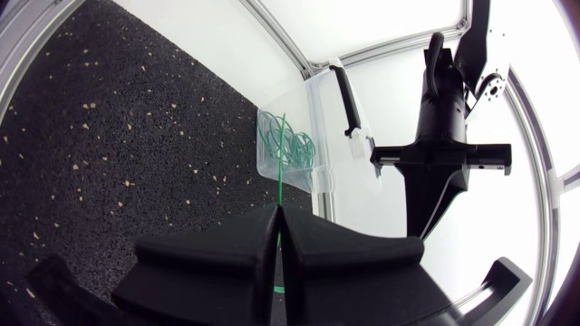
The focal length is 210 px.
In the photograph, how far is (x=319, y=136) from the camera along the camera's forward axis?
11.38 inches

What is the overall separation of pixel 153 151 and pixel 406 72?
78.0 cm

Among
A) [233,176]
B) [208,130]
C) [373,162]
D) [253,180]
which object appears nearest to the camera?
[373,162]

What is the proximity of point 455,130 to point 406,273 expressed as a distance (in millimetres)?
178

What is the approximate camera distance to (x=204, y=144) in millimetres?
258

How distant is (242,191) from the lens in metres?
0.303

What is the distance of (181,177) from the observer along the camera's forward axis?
0.709ft

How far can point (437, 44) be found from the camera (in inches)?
5.78

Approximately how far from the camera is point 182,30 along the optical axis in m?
0.261

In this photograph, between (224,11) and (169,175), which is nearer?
(169,175)

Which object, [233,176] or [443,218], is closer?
[233,176]

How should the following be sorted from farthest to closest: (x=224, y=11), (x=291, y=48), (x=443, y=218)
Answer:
(x=291, y=48) > (x=443, y=218) > (x=224, y=11)

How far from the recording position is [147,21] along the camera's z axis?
7.81 inches

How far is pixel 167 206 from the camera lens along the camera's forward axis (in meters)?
0.189

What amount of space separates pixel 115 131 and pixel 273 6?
1.972 ft

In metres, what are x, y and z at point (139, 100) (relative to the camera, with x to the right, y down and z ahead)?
(-0.157, -0.057, 0.182)

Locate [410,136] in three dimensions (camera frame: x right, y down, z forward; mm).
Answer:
(397, -51, 547)

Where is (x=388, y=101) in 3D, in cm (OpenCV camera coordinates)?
(36.4, -17.4, 62.0)

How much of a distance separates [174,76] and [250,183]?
0.651ft

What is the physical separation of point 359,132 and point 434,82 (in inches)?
4.48

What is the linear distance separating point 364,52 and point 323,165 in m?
0.634

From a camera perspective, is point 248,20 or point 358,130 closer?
point 358,130

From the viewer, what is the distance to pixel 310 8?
543mm
